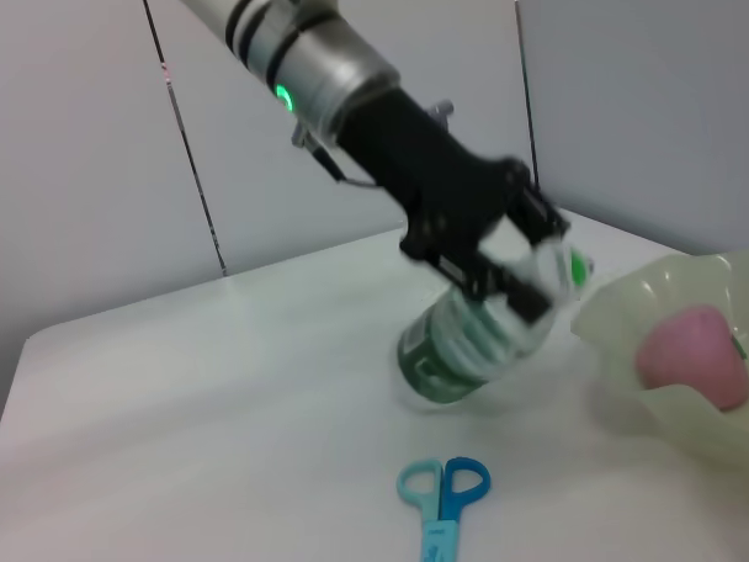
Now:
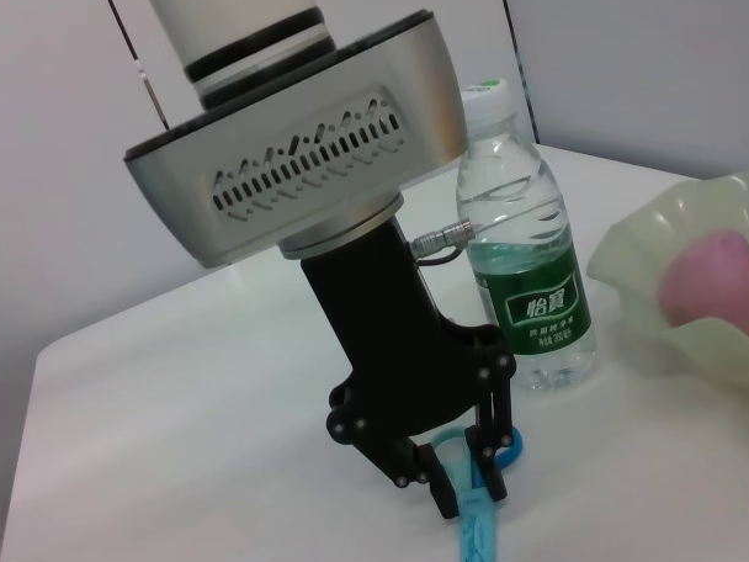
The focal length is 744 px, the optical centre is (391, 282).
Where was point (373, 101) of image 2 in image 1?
moved
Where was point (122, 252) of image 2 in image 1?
[123, 249]
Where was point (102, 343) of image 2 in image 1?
[92, 336]
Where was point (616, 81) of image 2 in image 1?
[620, 151]
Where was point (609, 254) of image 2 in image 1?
[594, 313]
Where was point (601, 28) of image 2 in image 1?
[612, 99]
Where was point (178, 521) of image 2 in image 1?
[148, 518]
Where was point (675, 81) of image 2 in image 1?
[675, 159]
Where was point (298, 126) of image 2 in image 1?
moved
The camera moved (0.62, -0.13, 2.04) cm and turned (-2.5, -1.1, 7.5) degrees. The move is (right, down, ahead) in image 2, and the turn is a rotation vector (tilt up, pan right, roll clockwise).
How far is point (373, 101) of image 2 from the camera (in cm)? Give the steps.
Match in image 1: it moved, so can't triangulate
Depth ~ 23.8 cm
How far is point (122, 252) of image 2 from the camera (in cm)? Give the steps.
Match in image 1: (123, 249)
Lens distortion: small
Without the rotation = (123, 249) rotated by (2.5, 1.1, -7.5) degrees = (134, 251)
Parallax in x = 134 - 122 = 12 px
Pixels from centre = 134 - 391 = -257 px
Depth = (focal length * move right - pixels from centre * move ahead) / parallax = (744 * 0.62 - (-257) * 2.04) / 12 = (461.28 - (-524.28)) / 12 = 985.56 / 12 = 82.1 cm
